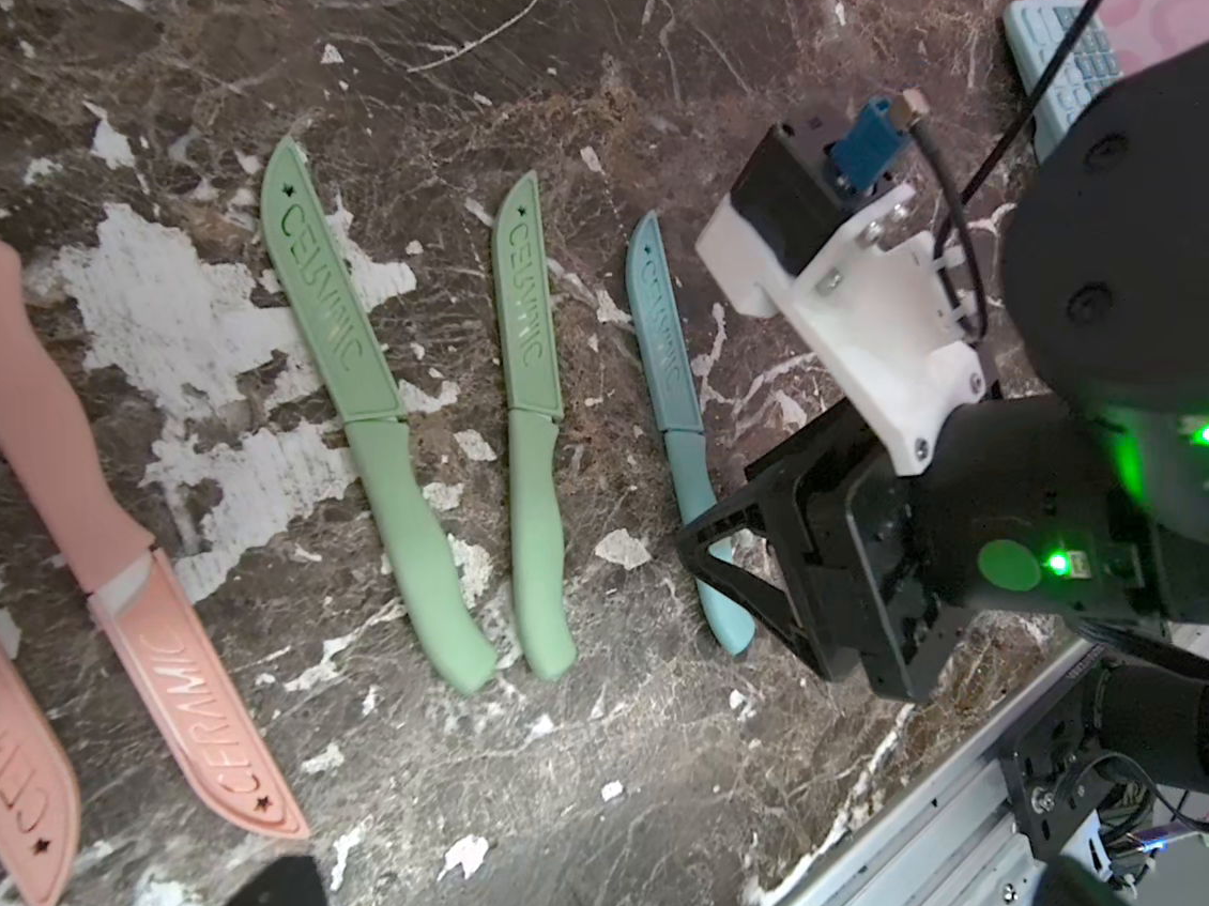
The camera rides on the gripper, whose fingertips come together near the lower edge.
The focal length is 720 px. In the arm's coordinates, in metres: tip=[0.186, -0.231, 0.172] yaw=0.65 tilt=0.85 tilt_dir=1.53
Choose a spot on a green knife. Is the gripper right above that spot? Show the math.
Green knife: at (294, 218)
Spot straight below the gripper: (375, 728)
Gap right in the image ≈ -0.032 m
Gap up in the image ≈ 0.144 m
Image right, in the arm's axes = (cos(yaw), sin(yaw)) = (cos(0.65), sin(0.65)) = (0.796, 0.605)
Image up, in the arm's axes = (-sin(yaw), cos(yaw)) = (-0.605, 0.796)
Move = gap right * image right + gap up * image up = -0.032 * (0.796, 0.605) + 0.144 * (-0.605, 0.796) = (-0.113, 0.095) m
New position = tip + move = (0.186, -0.231) + (-0.113, 0.095) = (0.073, -0.136) m
Distance to move = sqrt((-0.113)^2 + 0.095^2) = 0.148 m
Lined up (within 0.02 m)? 0.148 >= 0.02, so no
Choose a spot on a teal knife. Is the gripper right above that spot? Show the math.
Teal knife: at (666, 357)
Spot straight below the gripper: (375, 728)
Gap right in the image ≈ 0.101 m
Gap up in the image ≈ 0.126 m
Image right, in the arm's axes = (cos(yaw), sin(yaw)) = (cos(0.65), sin(0.65)) = (0.796, 0.605)
Image up, in the arm's axes = (-sin(yaw), cos(yaw)) = (-0.605, 0.796)
Move = gap right * image right + gap up * image up = 0.101 * (0.796, 0.605) + 0.126 * (-0.605, 0.796) = (0.004, 0.161) m
New position = tip + move = (0.186, -0.231) + (0.004, 0.161) = (0.190, -0.070) m
Distance to move = sqrt(0.004^2 + 0.161^2) = 0.161 m
Lined up (within 0.02 m)? 0.161 >= 0.02, so no
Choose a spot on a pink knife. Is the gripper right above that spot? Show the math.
Pink knife: at (16, 384)
Spot straight below the gripper: (375, 728)
Gap right in the image ≈ -0.091 m
Gap up in the image ≈ 0.087 m
Image right, in the arm's axes = (cos(yaw), sin(yaw)) = (cos(0.65), sin(0.65)) = (0.796, 0.605)
Image up, in the arm's axes = (-sin(yaw), cos(yaw)) = (-0.605, 0.796)
Move = gap right * image right + gap up * image up = -0.091 * (0.796, 0.605) + 0.087 * (-0.605, 0.796) = (-0.125, 0.014) m
New position = tip + move = (0.186, -0.231) + (-0.125, 0.014) = (0.061, -0.217) m
Distance to move = sqrt((-0.125)^2 + 0.014^2) = 0.126 m
Lined up (within 0.02 m)? 0.126 >= 0.02, so no
